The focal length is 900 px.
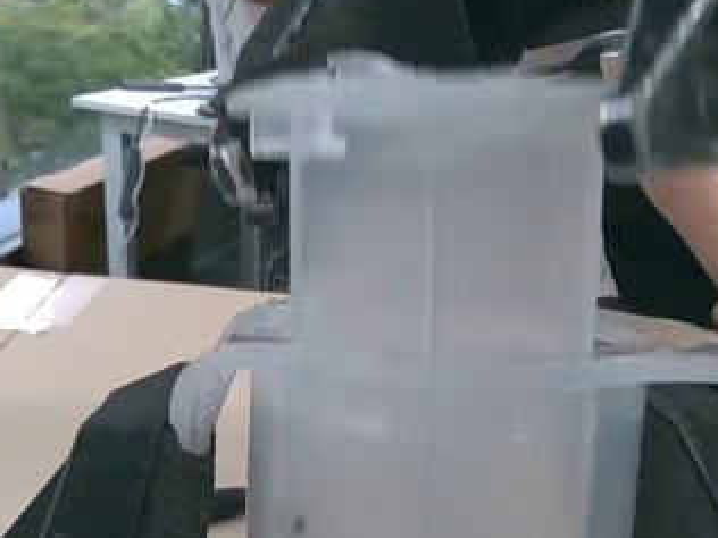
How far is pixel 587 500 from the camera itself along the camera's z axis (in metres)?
0.079

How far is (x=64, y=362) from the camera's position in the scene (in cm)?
47.4

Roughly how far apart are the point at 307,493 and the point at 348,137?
0.032 meters

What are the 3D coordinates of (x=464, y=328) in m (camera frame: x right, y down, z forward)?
(0.009, 0.005, 0.077)

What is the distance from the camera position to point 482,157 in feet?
0.249

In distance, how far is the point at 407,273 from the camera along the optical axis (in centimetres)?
7.8

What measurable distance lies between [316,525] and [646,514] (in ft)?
0.100

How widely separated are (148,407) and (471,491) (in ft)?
0.105

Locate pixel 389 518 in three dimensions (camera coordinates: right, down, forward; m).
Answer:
(0.003, 0.022, 0.076)

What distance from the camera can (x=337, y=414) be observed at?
3.06 inches

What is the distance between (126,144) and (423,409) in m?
1.362

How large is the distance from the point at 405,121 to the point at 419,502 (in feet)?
0.107

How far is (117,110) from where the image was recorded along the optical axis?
4.415 feet

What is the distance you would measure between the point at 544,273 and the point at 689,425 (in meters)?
0.019

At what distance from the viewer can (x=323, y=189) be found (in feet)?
0.261

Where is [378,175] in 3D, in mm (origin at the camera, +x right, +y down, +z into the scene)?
(2, -8, 77)

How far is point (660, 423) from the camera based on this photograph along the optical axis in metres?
0.081

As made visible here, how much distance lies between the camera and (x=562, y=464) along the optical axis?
77 millimetres
